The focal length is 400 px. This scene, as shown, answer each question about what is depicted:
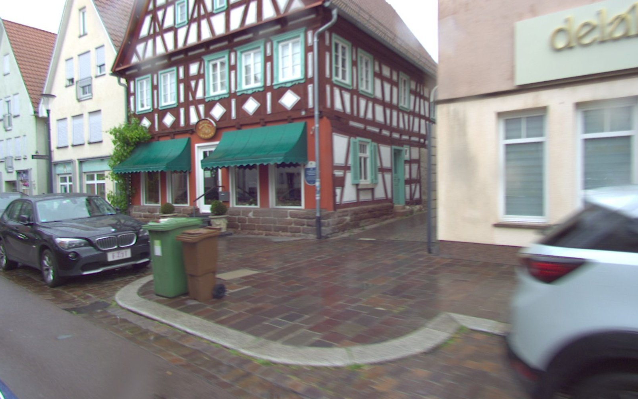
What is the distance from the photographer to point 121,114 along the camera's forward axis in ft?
56.1

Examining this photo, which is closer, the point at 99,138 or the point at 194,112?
the point at 194,112

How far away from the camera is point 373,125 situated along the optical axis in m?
12.9

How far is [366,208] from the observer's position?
40.4 feet

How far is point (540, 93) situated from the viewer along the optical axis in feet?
20.8

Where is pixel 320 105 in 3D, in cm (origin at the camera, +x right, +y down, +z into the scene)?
(4, -239, 1043)

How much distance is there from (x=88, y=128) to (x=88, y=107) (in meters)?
0.99

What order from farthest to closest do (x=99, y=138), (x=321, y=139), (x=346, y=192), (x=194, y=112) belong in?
(x=99, y=138), (x=194, y=112), (x=346, y=192), (x=321, y=139)

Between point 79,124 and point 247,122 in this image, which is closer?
point 247,122

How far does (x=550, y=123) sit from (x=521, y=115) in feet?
1.55

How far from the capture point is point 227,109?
12.3 meters

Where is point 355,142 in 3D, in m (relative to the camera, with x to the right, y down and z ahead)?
(1.08, -1.65, 11.80)

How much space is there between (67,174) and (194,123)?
11.2 metres

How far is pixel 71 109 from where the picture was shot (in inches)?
765

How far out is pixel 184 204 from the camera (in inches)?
550

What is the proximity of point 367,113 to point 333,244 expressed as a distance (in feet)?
16.2

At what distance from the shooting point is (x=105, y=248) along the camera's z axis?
6696 millimetres

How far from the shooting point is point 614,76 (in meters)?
5.77

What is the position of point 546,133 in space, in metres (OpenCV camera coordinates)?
(3.68, -1.03, 6.48)

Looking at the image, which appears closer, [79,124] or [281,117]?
[281,117]

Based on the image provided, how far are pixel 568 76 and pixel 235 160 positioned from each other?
25.7 ft

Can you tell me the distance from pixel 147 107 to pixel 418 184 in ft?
36.1

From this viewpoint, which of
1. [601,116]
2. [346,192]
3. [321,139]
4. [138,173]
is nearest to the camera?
[601,116]
